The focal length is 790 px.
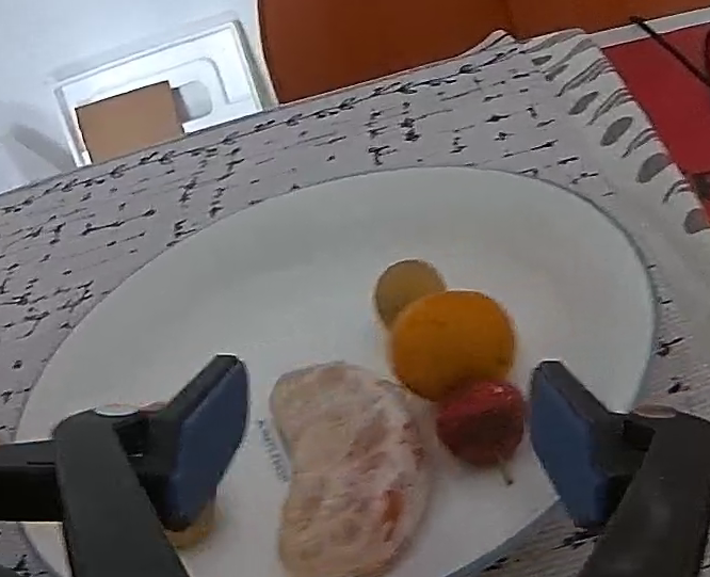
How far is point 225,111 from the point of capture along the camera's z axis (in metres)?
1.757

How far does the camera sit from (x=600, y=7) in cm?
72.9

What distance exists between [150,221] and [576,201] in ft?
0.841

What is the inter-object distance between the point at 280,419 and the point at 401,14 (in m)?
0.557

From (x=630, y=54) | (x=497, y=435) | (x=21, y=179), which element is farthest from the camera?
(x=21, y=179)

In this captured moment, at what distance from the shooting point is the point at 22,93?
1.751m

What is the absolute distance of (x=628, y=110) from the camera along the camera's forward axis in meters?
0.352

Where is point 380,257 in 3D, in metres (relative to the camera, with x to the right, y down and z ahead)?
(0.010, -0.012, 0.309)

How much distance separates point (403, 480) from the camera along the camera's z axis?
20.5 cm

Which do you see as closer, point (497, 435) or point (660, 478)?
point (660, 478)

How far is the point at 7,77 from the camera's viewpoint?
1730mm

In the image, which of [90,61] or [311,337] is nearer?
[311,337]

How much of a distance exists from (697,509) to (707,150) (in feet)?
1.003

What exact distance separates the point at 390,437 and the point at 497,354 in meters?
0.040

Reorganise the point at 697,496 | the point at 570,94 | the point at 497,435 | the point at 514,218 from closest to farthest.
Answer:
1. the point at 697,496
2. the point at 497,435
3. the point at 514,218
4. the point at 570,94

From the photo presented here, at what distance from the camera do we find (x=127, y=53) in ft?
5.595

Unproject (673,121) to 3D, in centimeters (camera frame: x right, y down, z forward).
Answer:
(15.8, -8.0, 36.7)

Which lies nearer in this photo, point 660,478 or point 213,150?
point 660,478

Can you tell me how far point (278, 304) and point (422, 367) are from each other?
9.6 cm

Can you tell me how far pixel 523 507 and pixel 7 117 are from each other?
6.189 feet

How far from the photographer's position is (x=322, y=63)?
2.286 feet

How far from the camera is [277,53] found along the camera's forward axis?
2.247 ft

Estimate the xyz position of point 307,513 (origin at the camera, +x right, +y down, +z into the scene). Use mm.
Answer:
(-13, 62, 212)
